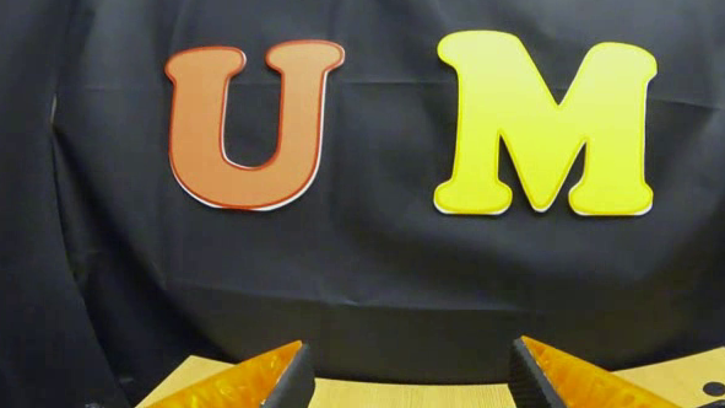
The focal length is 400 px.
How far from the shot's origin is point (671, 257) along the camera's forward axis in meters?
0.50

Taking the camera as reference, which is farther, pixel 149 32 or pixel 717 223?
pixel 149 32

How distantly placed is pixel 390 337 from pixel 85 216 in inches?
23.11

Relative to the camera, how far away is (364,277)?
56.6 cm

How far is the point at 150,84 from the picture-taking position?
0.57m

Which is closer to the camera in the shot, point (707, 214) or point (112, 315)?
point (707, 214)

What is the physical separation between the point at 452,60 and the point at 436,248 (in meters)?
0.30

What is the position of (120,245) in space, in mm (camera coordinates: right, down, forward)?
(-432, 86, 599)

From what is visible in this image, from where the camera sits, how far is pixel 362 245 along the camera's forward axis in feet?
1.84

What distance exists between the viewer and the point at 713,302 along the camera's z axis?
1.575 feet

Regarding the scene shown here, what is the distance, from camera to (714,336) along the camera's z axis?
48.9 cm

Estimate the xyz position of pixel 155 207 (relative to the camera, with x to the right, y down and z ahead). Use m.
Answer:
(-0.349, 0.009, 0.593)

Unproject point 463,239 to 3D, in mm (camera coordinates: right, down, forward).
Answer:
(141, 57, 538)

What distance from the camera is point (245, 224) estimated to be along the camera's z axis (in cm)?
57.9

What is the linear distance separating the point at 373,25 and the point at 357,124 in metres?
0.17

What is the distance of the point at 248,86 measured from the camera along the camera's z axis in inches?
22.00

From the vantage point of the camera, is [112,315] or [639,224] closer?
[639,224]

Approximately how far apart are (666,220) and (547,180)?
24.1cm

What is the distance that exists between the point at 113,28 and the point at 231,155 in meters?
0.38

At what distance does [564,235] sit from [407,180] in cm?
25.0

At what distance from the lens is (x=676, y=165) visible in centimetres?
48.5
